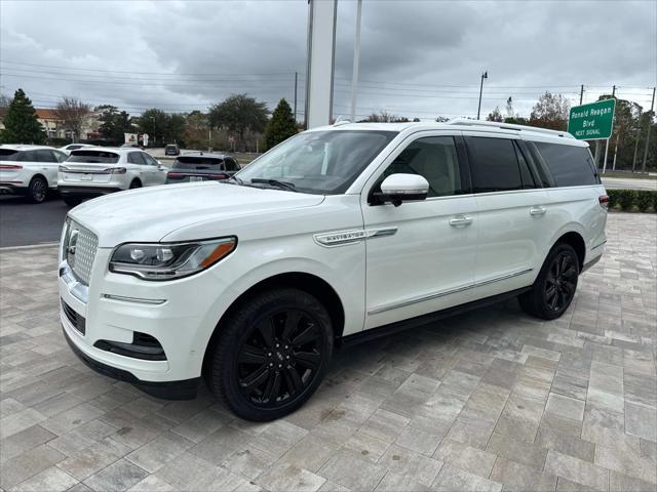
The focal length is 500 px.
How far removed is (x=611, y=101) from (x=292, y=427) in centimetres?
1665

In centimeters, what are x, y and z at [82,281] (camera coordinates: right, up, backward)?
(-142, -20, -286)

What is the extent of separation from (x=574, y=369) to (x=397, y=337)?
1.44 meters

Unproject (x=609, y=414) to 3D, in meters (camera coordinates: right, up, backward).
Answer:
(1.86, -1.12, -3.29)

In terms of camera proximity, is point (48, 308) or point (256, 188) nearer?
point (256, 188)

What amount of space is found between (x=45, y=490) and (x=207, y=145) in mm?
77449

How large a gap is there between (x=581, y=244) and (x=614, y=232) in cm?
849

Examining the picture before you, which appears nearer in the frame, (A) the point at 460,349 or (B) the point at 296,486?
(B) the point at 296,486

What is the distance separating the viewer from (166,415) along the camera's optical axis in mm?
3102

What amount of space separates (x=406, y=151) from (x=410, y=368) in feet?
5.44

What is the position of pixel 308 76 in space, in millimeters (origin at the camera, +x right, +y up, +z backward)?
(-412, 3497, -10219)

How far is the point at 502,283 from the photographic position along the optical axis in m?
4.38

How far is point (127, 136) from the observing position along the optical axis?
2938 inches

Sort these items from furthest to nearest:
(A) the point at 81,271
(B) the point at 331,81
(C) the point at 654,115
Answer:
(C) the point at 654,115, (B) the point at 331,81, (A) the point at 81,271

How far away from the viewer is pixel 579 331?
16.1 feet

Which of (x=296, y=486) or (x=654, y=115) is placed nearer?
(x=296, y=486)

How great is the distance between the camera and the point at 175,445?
2.79 m

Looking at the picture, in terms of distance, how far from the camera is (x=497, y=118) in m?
59.8

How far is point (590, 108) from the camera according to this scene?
54.3ft

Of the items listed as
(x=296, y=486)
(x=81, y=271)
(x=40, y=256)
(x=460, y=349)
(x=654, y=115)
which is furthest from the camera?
(x=654, y=115)

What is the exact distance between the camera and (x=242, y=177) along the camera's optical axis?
13.3 ft

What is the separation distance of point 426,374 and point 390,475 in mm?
1270

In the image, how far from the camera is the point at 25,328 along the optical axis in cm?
448
